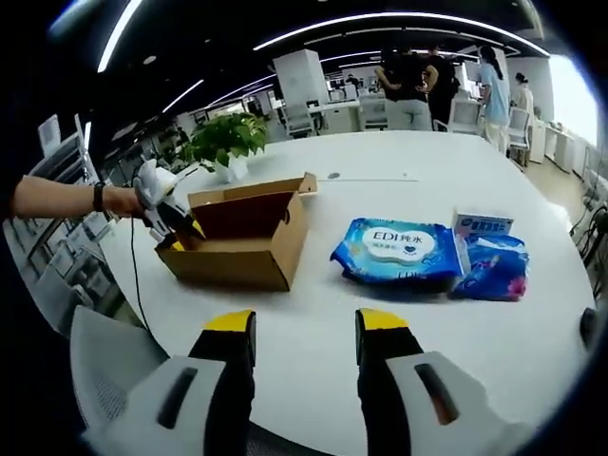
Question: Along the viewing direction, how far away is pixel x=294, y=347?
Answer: Pixel x=294, y=347 sits about 8.6 inches away.

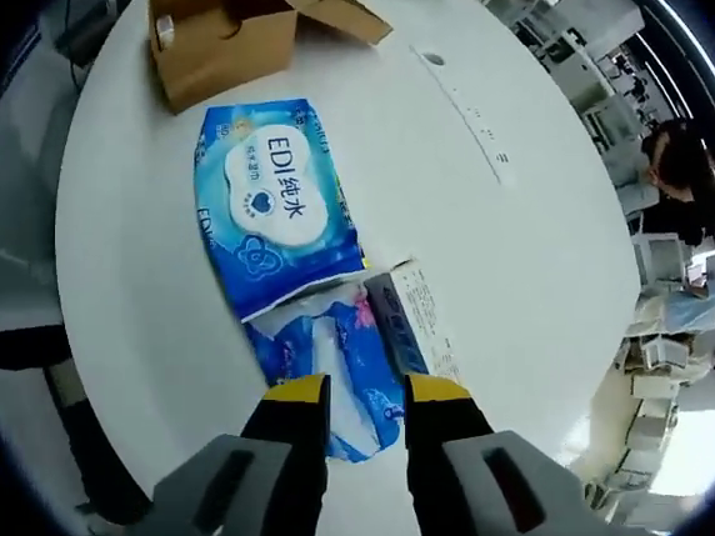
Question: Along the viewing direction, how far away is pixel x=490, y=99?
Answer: Pixel x=490, y=99 sits about 13.5 inches away.

